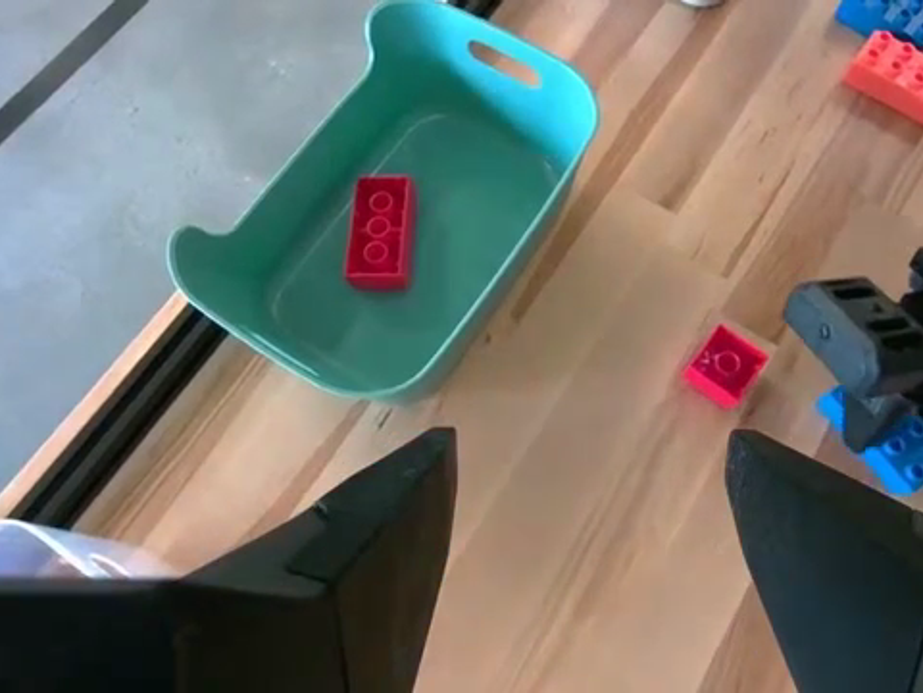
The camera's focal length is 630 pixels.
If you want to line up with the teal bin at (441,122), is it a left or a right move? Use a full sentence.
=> The lateral correction needed for the teal bin at (441,122) is to the left.
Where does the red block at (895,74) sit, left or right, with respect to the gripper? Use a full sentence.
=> For alignment with the red block at (895,74), the direction of travel is right.
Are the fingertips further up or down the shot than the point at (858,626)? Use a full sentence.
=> The fingertips are further up in the shot.
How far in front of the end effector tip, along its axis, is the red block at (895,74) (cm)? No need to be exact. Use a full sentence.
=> Along the gripper's pointing direction, the red block at (895,74) lies ahead of the fingertips by 33 cm.
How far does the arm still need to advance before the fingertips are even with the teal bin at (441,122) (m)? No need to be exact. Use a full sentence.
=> In the pointing direction, the distance still to close between the jaws and the teal bin at (441,122) is 0.32 m.
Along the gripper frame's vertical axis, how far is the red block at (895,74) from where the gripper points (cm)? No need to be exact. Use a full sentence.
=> For the arm to point straight at the red block at (895,74), its up/down shift in the end effector's frame is 9 cm up.
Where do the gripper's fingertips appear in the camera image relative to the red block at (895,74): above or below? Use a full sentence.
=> The gripper's fingertips appear below the red block at (895,74) in the camera image.
